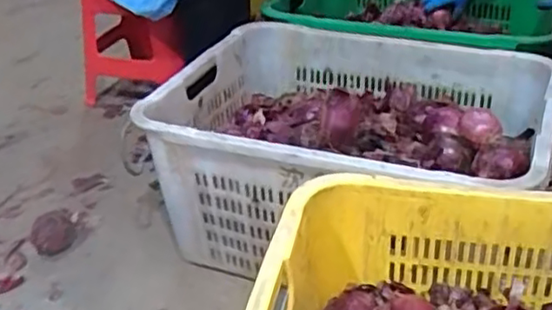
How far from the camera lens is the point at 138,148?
4.809 ft

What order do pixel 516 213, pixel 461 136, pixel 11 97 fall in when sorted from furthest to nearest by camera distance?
pixel 11 97 > pixel 461 136 > pixel 516 213

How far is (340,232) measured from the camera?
0.81 meters

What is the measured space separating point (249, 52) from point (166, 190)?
1.080 feet

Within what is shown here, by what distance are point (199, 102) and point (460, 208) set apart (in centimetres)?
53.1

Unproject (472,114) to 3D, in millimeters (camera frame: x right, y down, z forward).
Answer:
(308, -64, 1008)

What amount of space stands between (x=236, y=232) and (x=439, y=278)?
339mm

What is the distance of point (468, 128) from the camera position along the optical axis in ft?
3.23

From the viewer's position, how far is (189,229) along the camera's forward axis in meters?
1.07

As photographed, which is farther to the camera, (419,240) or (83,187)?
(83,187)

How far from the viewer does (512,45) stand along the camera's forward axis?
1.14m

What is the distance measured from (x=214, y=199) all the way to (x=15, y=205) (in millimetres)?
511

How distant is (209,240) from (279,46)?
1.271 feet

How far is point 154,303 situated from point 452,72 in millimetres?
630

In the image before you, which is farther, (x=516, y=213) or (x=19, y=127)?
(x=19, y=127)

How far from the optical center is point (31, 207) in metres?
1.32

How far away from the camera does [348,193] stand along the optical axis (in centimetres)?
79.1

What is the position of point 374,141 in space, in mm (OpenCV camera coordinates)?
(151, -21, 1000)

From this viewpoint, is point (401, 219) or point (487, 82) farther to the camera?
point (487, 82)

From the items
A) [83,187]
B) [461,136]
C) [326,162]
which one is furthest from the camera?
[83,187]

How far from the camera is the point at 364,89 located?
118.9 centimetres

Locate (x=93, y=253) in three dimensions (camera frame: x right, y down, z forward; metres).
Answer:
(-0.323, 0.174, 1.204)

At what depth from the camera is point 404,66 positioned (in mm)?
1157
